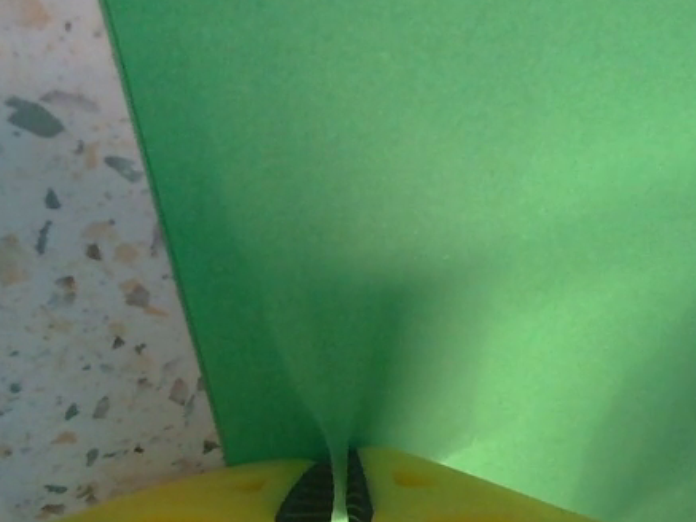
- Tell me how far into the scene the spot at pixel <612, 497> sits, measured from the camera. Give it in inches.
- Estimated at 4.7in.
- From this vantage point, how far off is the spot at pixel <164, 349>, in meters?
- Looks like 0.072m.
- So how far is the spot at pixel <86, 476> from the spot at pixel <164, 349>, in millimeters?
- Roughly 20mm in a straight line.
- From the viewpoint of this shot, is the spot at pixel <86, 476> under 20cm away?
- Yep.
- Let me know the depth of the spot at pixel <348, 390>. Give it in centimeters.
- It's about 8.5cm away.
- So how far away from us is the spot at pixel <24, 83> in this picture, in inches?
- Roughly 2.2in from the viewpoint.
